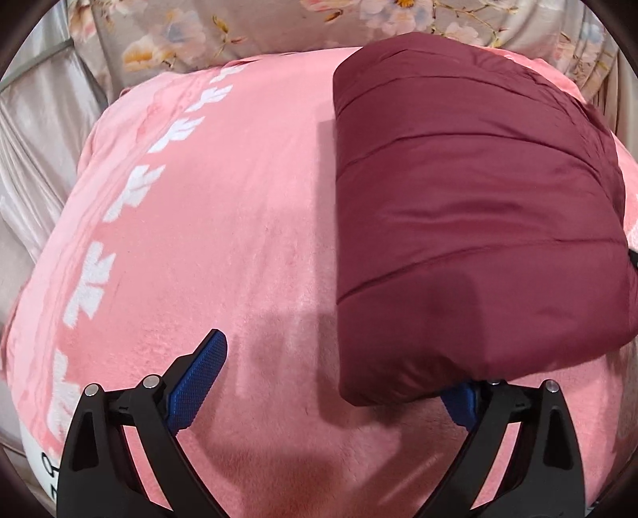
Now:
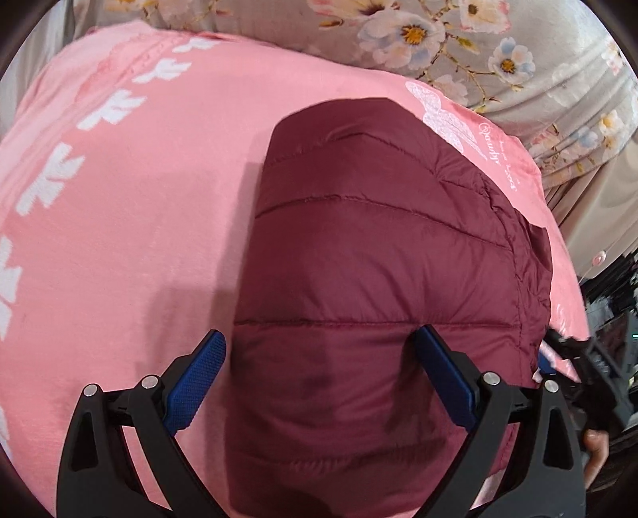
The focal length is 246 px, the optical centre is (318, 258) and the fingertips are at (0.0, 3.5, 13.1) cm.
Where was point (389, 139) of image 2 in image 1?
[429, 50]
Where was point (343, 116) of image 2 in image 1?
[384, 48]
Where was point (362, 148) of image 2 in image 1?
[411, 63]
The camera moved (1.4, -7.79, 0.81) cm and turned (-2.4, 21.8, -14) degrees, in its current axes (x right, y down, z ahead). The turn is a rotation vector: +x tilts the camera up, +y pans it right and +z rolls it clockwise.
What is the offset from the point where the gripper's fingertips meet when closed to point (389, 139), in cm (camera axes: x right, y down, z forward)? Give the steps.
In image 1: (429, 50)
Lens distortion: too large to triangulate
Depth ≈ 14.9 cm
Right of the camera ≈ 4.8 cm
Down from the camera ≈ -8.1 cm
Offset = (right, down, depth) - fingertips = (4.8, -8.1, 14.9) - (0.0, 3.5, 13.1) = (4.8, -11.6, 1.8) cm
If I closed now, would that point be between the fingertips? no
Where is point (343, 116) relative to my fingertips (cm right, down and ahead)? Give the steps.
In image 1: (384, 48)
Lens distortion: too large to triangulate
Depth ≈ 16.1 cm
Right of the camera ≈ 1.9 cm
Down from the camera ≈ -10.5 cm
Offset = (right, down, depth) - fingertips = (1.9, -10.5, 16.1) - (0.0, 3.5, 13.1) = (1.9, -14.0, 3.0) cm
If I closed now, would that point be between the fingertips? no
